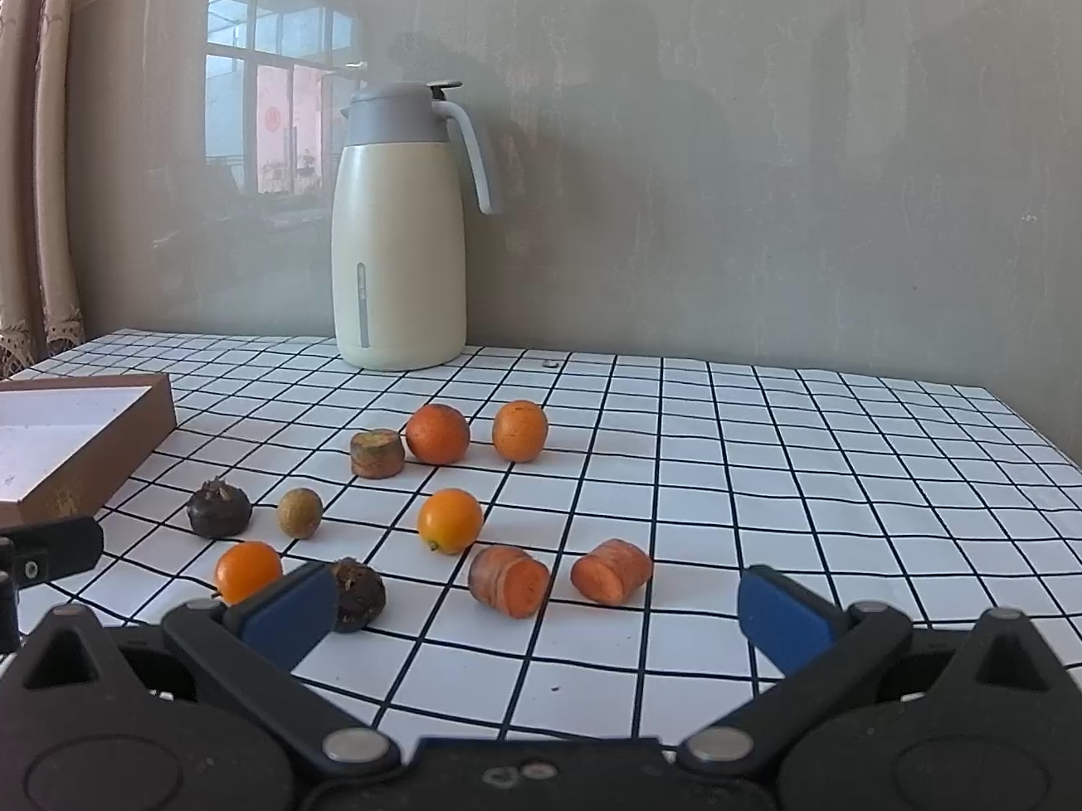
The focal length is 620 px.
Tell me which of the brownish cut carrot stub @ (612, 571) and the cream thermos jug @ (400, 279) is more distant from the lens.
The cream thermos jug
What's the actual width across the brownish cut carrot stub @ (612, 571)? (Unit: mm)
32 millimeters
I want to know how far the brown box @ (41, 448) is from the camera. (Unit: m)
0.390 meters
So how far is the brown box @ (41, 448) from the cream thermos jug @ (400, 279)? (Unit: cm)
35.9 centimeters
